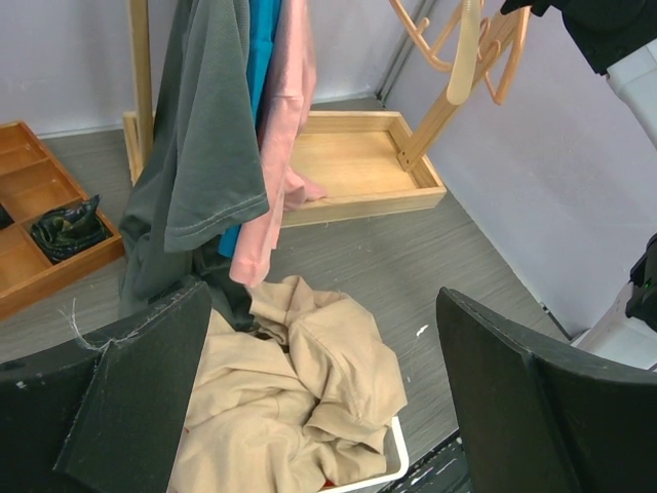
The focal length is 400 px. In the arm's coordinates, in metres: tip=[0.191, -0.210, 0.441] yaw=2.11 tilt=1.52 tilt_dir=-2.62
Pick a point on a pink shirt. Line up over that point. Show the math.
Pink shirt: pixel (293, 74)
Where the gripper would land: (232, 441)
Offset right in the image ≈ -0.014 m (as if seen from straight overhead; perspective puts the point's pixel right of the landing spot)
Offset up in the image ≈ 0.201 m
Image right, in the arm's axes = (cos(yaw), sin(yaw)) = (cos(2.11), sin(2.11)) = (-0.513, 0.858)
Image up, in the arm's axes = (-sin(yaw), cos(yaw)) = (-0.858, -0.513)
Move = offset right · image right + offset up · image up = -0.014 · (-0.513, 0.858) + 0.201 · (-0.858, -0.513) = (-0.165, -0.115) m
Target = tip + move = (0.191, -0.210) + (-0.165, -0.115) = (0.026, -0.325) m
Distance to move = √((-0.165)² + (-0.115)²) = 0.201 m
Lined up before moving (within 0.02 m)? 0.201 ≥ 0.02, so no
